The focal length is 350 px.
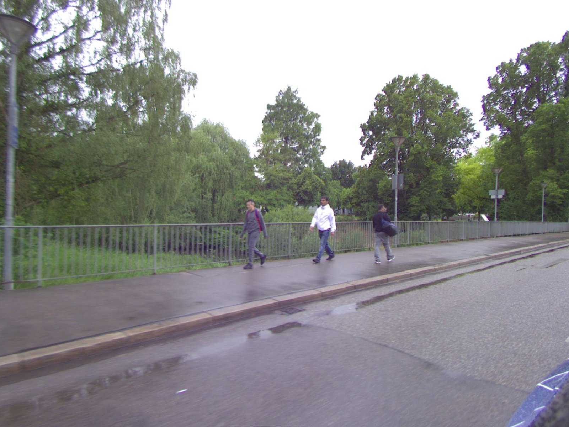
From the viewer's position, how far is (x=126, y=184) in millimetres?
22906

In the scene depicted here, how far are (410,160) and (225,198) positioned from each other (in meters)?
29.3

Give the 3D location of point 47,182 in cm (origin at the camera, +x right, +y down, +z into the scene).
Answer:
(-1241, -155, 1784)

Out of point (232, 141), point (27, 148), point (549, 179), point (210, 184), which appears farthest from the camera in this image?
point (232, 141)

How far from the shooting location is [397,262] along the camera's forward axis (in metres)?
9.94

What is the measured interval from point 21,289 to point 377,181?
48841 millimetres

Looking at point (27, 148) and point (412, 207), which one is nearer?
point (27, 148)

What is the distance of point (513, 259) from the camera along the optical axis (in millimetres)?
12211

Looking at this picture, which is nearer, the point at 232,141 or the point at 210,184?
the point at 210,184

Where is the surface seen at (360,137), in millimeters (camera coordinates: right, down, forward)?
(11015, -10704, 52396)

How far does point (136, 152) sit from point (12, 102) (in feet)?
40.9

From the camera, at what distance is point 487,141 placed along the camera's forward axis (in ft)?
202

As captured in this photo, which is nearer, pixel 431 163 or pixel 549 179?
pixel 549 179

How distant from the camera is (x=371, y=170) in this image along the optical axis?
50794 mm

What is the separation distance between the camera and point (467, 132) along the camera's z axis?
5140cm

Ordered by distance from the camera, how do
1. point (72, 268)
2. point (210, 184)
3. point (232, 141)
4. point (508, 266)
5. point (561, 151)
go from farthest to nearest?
point (232, 141), point (210, 184), point (561, 151), point (72, 268), point (508, 266)

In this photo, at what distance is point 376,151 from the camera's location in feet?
159

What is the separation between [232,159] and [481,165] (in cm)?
4235

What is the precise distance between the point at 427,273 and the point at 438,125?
4025 centimetres

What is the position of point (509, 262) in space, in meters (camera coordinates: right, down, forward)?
(6.96, 1.46, 11.39)

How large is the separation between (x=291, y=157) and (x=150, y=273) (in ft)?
182

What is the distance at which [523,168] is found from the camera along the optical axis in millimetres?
43093

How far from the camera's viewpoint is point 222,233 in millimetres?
8403
